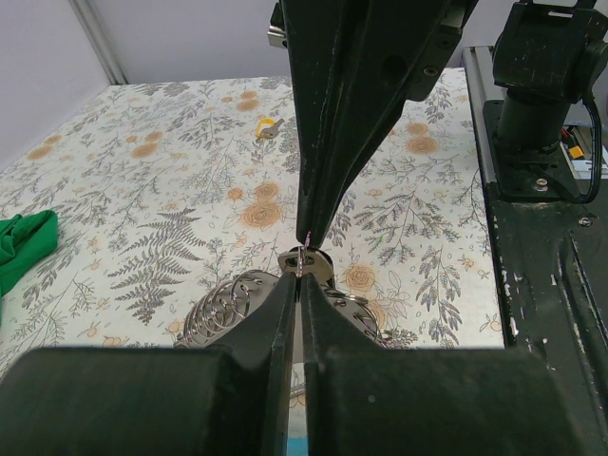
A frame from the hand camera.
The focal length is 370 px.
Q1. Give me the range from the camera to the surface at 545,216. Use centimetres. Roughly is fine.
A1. 35 centimetres

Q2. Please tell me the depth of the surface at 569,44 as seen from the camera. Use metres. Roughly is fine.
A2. 0.31 metres

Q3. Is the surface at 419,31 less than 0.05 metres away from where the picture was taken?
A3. Nope

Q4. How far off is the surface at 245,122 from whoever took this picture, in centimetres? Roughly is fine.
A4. 57 centimetres

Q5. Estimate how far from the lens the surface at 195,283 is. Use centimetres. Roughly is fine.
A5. 36 centimetres

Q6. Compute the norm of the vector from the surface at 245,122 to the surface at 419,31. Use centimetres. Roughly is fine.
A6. 50 centimetres

